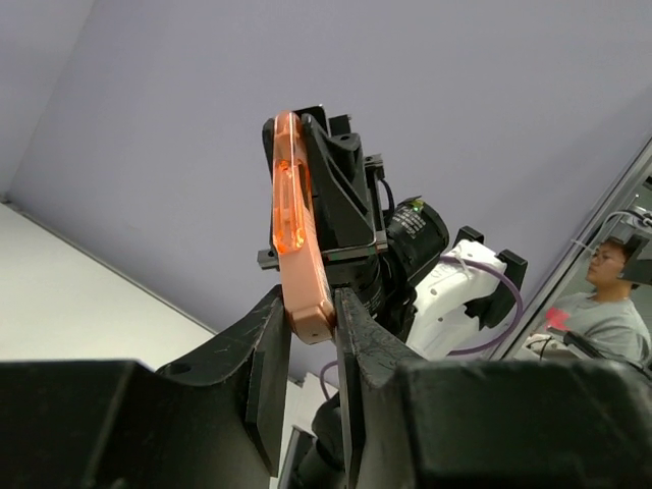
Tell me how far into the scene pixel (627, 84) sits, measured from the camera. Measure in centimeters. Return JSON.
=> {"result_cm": 69.5}
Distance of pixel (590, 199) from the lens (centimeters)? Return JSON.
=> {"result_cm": 73.4}
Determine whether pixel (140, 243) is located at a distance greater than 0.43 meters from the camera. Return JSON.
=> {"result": true}
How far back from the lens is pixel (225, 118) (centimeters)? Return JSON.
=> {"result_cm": 75.7}
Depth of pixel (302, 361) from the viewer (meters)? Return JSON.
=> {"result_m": 0.826}
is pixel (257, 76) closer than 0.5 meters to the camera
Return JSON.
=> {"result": false}
